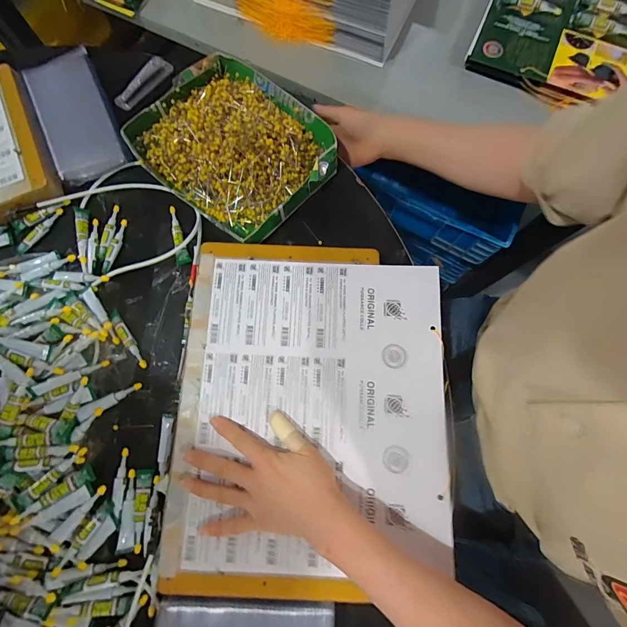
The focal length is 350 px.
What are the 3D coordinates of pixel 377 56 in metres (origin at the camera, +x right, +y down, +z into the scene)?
(0.100, -0.402, 0.547)

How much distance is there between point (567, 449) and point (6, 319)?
0.59m

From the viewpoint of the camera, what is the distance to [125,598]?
37.3cm

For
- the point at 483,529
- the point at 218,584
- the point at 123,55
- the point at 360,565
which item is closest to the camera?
the point at 360,565

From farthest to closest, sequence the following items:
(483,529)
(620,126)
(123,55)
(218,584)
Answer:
(123,55), (483,529), (218,584), (620,126)

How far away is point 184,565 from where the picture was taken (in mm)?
351

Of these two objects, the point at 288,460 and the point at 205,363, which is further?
the point at 205,363

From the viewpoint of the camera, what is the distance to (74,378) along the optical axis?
0.42m

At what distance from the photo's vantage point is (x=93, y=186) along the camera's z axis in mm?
499

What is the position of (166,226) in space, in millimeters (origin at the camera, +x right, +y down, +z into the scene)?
(-206, -121, 489)

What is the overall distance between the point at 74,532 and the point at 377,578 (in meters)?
0.33

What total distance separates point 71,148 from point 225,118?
223 millimetres

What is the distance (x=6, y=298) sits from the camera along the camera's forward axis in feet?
1.48

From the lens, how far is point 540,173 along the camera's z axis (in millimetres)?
311

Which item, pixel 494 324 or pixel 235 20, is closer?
pixel 494 324

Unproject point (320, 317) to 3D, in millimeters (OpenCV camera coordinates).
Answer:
(8, 4, 420)

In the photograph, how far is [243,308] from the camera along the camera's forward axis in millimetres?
421

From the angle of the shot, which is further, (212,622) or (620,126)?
(212,622)

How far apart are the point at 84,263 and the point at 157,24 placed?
422mm

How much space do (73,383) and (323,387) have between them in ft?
0.99

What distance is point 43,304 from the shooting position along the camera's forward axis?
1.462 feet

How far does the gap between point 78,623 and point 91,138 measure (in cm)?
59.3

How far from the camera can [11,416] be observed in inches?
15.54
